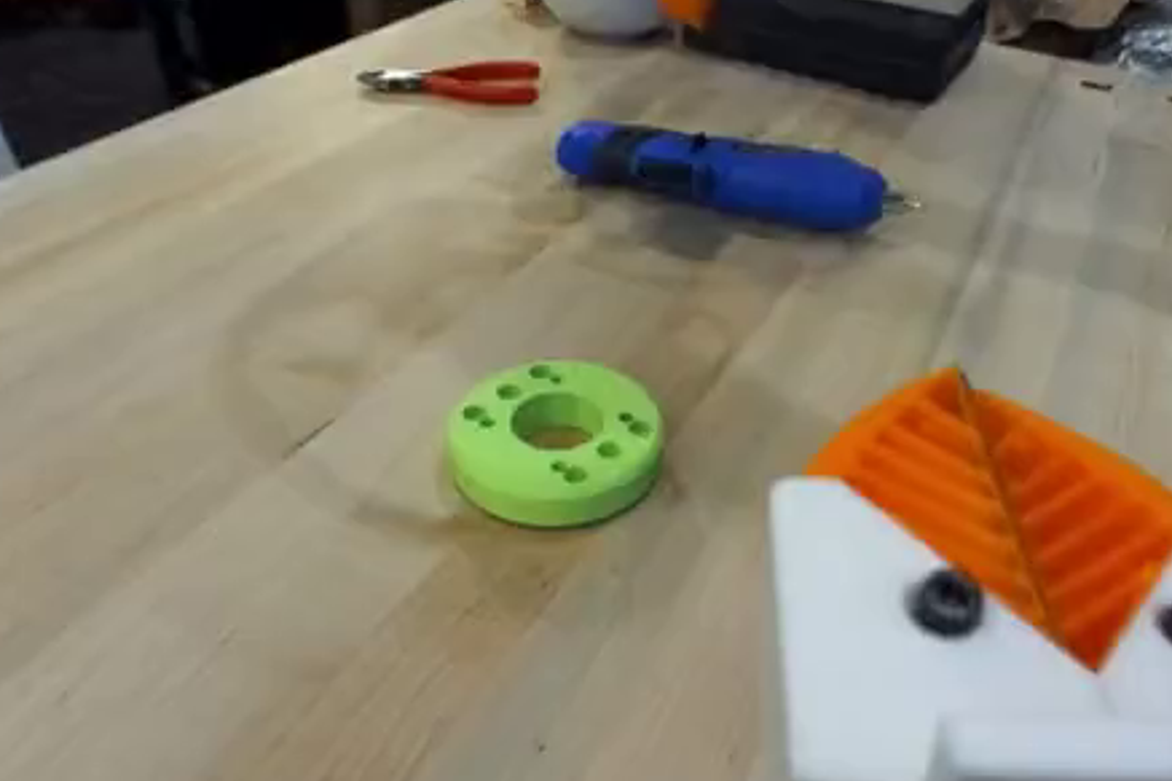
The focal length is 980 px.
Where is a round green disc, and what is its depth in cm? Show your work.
Location: (556, 422)
Endpoints: (446, 444), (661, 444)
Size in pixels = 661 - 446 = 215 px
Physical size ≈ 8.5 cm
Distance = focal length * physical size / size in pixels = 980 * 8.5 / 215 = 38.7 cm
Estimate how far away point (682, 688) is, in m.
0.327
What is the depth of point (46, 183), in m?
0.567
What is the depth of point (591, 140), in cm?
60.0
